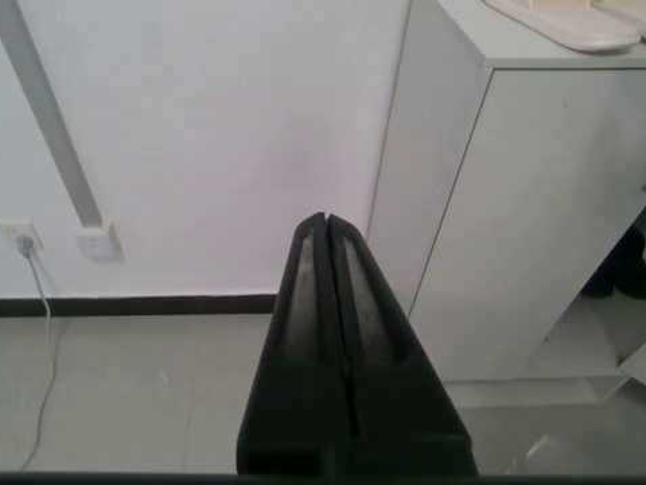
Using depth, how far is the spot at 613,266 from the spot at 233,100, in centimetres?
62.7

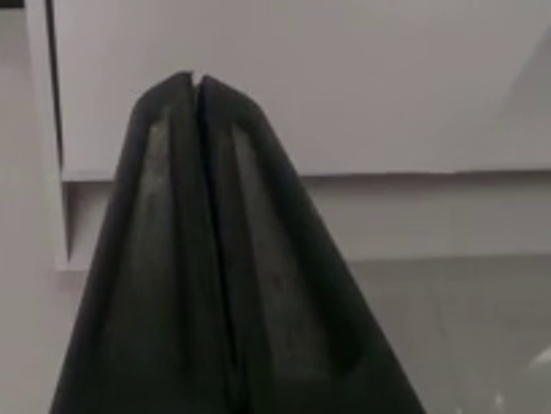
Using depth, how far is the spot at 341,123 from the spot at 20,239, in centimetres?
24.2

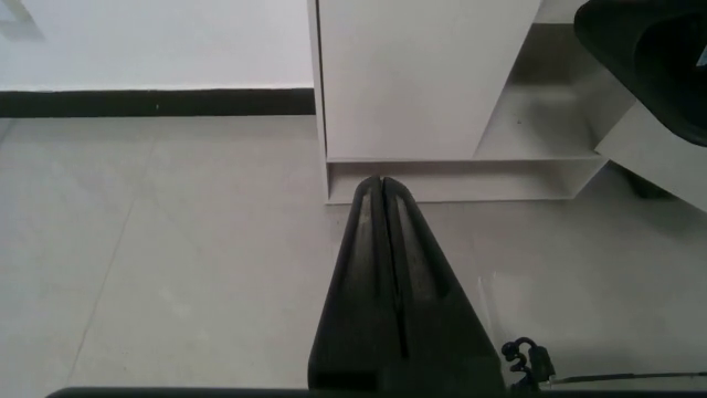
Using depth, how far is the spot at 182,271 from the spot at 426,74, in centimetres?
45.6

